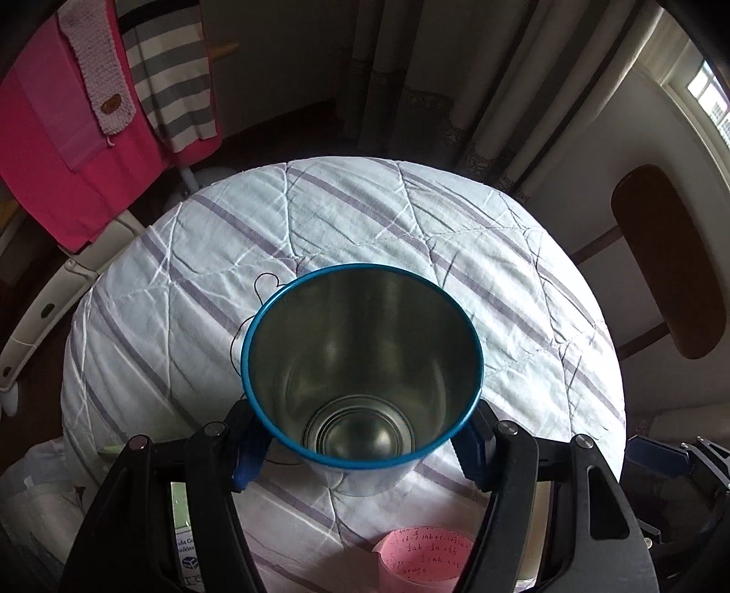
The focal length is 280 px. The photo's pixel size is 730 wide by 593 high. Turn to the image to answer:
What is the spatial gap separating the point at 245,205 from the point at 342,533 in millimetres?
246

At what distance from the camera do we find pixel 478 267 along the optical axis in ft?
0.653

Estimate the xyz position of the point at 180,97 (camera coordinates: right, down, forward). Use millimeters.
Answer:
(-462, -529, 476)

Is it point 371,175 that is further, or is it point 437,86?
point 437,86

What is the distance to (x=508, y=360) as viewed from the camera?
0.180 meters

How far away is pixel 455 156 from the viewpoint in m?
0.702

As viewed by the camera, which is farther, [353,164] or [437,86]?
[437,86]

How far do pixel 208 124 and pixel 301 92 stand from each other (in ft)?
2.016

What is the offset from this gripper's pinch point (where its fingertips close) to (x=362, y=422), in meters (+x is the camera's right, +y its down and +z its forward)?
(0.003, 0.028, 0.003)

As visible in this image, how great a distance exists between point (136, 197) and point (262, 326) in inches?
36.30

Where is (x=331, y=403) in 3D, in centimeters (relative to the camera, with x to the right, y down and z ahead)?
(-1.3, 5.1, 13.1)

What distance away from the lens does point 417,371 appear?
0.110 m

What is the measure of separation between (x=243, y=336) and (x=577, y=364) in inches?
10.42

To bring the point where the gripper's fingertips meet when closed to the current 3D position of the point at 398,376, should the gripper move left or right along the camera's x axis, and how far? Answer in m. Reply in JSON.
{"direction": "right", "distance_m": 0.018}

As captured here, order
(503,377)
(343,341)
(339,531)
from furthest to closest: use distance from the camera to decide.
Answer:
(503,377)
(339,531)
(343,341)

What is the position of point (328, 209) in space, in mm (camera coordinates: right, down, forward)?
(-22, -68, 203)

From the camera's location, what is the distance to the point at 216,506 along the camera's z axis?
0.148ft

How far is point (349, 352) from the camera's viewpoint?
0.116 metres

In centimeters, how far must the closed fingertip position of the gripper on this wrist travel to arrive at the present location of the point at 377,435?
3.6

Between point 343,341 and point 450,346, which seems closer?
point 450,346

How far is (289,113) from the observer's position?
3.610 feet

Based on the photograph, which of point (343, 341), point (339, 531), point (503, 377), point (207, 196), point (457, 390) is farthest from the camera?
point (207, 196)

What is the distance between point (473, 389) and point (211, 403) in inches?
6.10

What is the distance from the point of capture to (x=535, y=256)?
0.210m

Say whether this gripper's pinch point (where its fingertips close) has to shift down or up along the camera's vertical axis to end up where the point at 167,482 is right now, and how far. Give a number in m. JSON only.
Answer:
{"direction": "down", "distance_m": 0.023}

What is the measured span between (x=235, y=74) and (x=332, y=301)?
1170 millimetres

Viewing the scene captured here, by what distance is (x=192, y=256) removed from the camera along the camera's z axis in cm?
18.2
